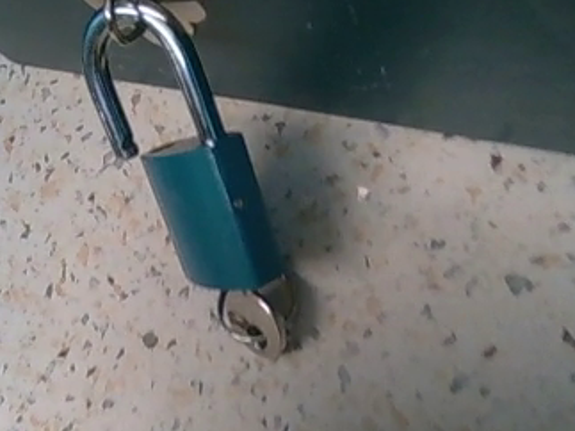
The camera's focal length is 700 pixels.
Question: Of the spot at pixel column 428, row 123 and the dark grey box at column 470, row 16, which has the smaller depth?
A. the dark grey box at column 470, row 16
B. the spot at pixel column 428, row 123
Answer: A. the dark grey box at column 470, row 16

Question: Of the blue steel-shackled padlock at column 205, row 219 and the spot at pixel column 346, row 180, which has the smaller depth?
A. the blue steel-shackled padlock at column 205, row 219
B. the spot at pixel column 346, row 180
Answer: A. the blue steel-shackled padlock at column 205, row 219

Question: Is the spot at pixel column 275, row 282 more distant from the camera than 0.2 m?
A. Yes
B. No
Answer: B. No

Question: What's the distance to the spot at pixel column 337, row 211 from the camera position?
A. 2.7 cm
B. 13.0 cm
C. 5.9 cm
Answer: B. 13.0 cm

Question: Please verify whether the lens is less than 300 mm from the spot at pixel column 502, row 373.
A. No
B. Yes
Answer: B. Yes

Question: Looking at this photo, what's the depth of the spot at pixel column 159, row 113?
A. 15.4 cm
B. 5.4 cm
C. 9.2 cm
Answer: A. 15.4 cm

